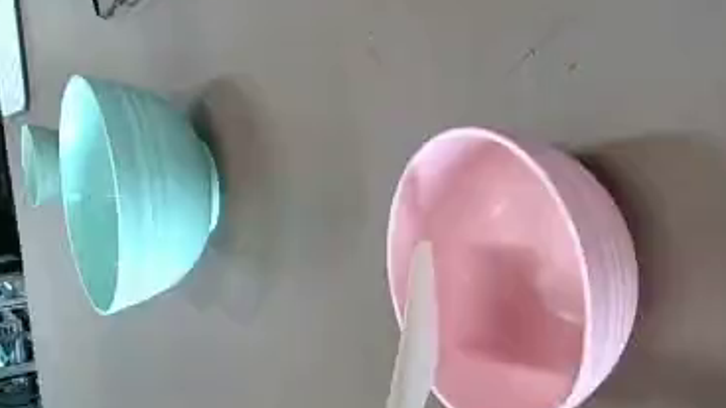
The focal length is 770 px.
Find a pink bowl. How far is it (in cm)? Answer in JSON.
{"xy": [537, 274], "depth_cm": 32.6}
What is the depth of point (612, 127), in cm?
30.3
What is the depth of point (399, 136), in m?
0.42
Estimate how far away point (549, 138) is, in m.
0.33
